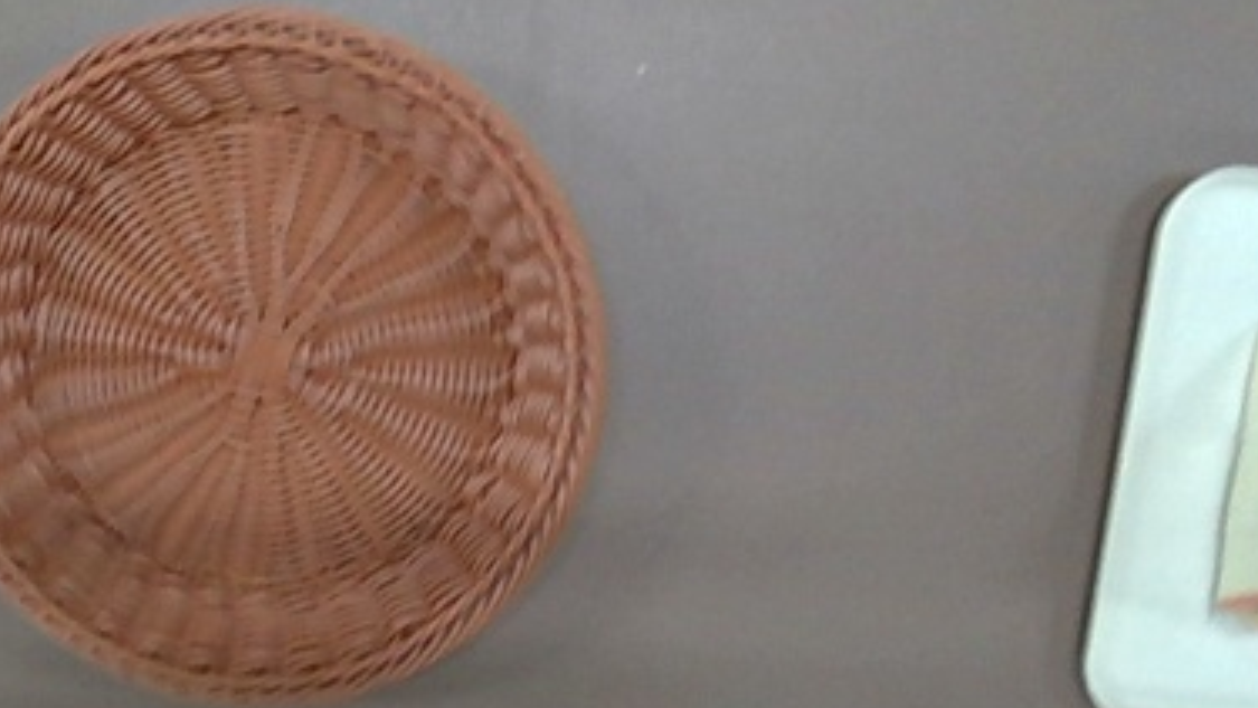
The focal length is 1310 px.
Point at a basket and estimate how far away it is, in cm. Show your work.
Location: (259, 333)
Opposite edges: (256, 11), (256, 702)
Size in the image = 702 − 11 = 691 px
Actual size ≈ 29.3 cm
Distance from the camera = focal length × actual size / size in the image = 1310 × 29.3 / 691 = 55.5 cm
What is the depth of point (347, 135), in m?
0.577
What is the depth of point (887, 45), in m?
0.583
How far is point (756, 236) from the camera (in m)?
0.593
